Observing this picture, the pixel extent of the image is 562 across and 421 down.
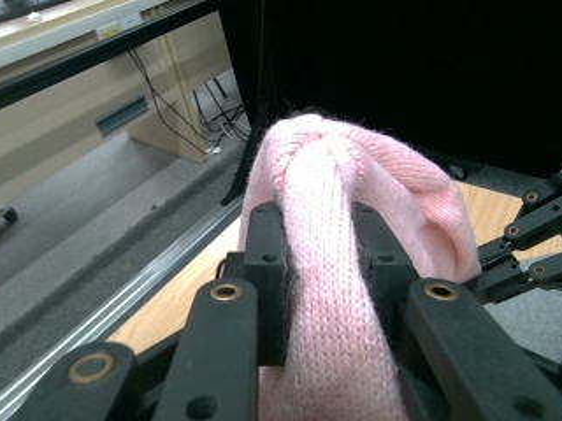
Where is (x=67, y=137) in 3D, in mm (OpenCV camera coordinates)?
(-699, -239, 1227)

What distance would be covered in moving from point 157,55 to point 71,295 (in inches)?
35.55

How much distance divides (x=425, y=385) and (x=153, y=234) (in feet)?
4.74

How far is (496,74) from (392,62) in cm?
32.6

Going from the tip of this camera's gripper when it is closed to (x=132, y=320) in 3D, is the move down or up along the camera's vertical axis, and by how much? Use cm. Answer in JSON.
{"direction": "down", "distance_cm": 12.0}

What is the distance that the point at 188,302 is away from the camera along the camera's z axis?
0.45 metres

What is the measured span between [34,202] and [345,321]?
1.94 metres

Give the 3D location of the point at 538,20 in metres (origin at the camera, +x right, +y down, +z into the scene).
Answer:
(0.649, -0.481, 0.968)

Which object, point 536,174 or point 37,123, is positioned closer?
point 37,123

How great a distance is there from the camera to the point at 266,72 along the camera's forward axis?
1.38 metres

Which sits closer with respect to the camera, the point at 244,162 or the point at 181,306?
the point at 181,306

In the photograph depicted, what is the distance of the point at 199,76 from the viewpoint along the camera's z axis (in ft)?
5.24

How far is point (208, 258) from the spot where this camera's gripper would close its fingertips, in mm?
400

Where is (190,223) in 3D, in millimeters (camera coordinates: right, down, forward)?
(-344, 50, 1441)

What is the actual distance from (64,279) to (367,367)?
146.1 cm

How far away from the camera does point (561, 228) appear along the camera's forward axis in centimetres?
21.7

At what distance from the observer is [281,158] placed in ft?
0.35

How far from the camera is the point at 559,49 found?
38.67 inches

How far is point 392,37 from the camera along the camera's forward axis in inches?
48.73

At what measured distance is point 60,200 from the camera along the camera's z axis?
1644 millimetres

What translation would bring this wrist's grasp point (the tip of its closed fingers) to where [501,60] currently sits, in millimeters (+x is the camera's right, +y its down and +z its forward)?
(615, -432, 968)

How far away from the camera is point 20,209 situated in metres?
1.63

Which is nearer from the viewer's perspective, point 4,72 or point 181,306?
point 181,306

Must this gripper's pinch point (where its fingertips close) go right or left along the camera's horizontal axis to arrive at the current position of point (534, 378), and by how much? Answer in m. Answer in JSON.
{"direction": "right", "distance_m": 0.027}

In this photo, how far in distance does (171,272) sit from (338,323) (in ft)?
4.16

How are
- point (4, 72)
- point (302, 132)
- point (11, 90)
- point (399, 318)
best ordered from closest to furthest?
point (399, 318)
point (302, 132)
point (11, 90)
point (4, 72)

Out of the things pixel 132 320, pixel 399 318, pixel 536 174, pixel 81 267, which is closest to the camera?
pixel 399 318
